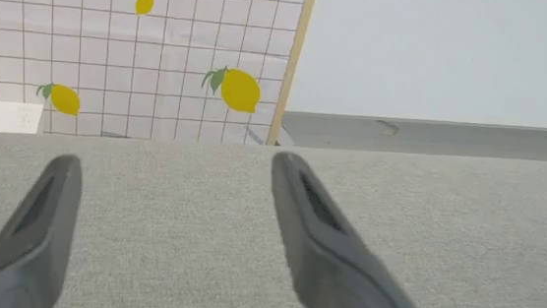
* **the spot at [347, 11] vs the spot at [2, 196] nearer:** the spot at [2, 196]
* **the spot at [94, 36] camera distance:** 80.6 centimetres
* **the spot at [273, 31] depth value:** 90.8 centimetres
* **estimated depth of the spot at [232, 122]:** 98.4 centimetres
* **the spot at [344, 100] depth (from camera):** 126.2 centimetres
